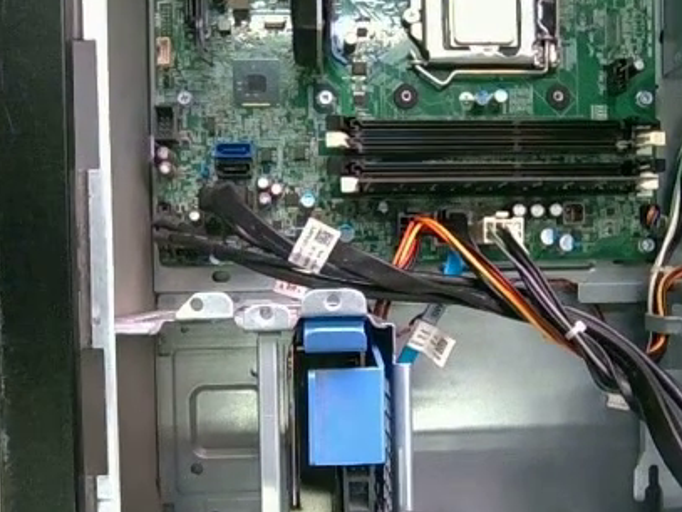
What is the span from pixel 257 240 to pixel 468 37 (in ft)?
0.49

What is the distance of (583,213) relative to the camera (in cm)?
32.0

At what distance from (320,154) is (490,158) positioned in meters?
0.08

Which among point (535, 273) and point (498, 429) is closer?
point (535, 273)

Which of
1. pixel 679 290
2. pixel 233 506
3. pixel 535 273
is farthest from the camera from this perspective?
pixel 233 506

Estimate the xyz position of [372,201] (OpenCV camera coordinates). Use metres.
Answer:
(0.015, -0.025, 0.317)

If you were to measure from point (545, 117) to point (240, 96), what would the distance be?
14.7 centimetres

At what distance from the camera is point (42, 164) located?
158 mm

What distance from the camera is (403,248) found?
0.925ft

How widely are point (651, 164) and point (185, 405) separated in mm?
251

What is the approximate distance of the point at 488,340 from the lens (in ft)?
1.11

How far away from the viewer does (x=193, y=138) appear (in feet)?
1.03

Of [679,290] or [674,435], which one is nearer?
[674,435]

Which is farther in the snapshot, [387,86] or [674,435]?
[387,86]

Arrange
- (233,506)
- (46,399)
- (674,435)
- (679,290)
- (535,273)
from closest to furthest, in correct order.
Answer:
(46,399) → (674,435) → (535,273) → (679,290) → (233,506)

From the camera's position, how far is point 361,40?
0.32 meters

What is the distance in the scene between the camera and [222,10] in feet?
1.05

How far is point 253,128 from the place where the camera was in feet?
1.04

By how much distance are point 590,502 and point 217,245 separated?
23.5 centimetres

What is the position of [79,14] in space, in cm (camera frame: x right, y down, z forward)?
(-6.4, -5.9, 16.5)

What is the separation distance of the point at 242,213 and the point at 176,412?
12.0 centimetres

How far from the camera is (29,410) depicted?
15.5cm

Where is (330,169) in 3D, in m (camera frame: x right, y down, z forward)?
(-0.005, -0.040, 0.314)
